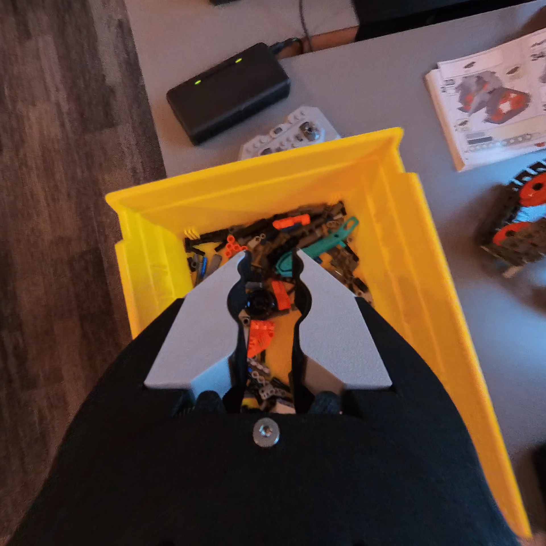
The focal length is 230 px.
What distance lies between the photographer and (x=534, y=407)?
249 mm

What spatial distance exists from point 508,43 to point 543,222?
234 mm

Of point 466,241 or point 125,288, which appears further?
point 466,241

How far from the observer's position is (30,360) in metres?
0.917

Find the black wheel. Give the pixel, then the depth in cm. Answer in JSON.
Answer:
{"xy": [260, 302], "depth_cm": 23.4}

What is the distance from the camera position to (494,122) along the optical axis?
271mm

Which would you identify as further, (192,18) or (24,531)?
(192,18)

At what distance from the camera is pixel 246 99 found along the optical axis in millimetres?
248

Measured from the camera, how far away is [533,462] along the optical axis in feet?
0.800

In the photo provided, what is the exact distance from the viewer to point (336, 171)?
0.645 feet

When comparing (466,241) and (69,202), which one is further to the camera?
(69,202)

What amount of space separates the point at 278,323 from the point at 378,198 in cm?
15.6

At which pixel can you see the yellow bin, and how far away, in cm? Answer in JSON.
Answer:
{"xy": [265, 177], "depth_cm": 17.9}

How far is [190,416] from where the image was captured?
2.09 inches

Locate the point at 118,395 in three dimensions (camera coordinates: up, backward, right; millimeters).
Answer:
(-33, -61, -41)

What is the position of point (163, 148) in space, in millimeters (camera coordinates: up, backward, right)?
(144, -265, -126)

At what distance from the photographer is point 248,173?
0.169 m

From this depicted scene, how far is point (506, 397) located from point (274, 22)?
0.510 metres

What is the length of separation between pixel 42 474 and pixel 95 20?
192.3cm
